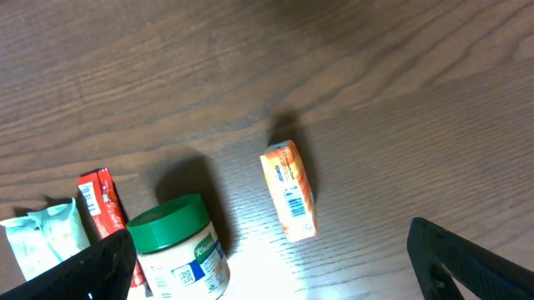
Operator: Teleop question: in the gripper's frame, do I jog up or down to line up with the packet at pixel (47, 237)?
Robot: down
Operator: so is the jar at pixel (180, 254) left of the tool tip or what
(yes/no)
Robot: yes
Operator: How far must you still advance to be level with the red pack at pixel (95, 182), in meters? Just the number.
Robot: 0.157
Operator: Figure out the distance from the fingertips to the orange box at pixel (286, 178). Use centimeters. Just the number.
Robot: 11.3
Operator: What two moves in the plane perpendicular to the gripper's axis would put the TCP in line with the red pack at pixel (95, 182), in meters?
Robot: left: 0.170, then down: 0.071
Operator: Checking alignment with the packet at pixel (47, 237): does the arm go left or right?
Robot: left
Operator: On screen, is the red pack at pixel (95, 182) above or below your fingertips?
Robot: above
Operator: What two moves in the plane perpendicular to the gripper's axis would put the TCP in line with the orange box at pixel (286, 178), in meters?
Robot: right: 0.016, then down: 0.035
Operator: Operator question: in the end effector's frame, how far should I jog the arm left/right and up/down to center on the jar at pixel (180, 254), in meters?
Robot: left: 0.065, then down: 0.090
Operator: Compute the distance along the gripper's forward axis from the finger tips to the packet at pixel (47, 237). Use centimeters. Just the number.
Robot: 12.7
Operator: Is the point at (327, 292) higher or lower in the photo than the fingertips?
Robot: lower
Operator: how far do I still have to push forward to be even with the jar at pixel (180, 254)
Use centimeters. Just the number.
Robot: 8.3
